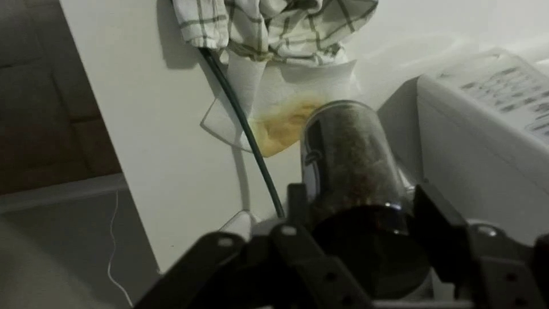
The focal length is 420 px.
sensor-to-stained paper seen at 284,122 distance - 50.6 cm
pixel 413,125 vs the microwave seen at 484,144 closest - the microwave seen at 484,144
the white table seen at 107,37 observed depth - 44.0 cm
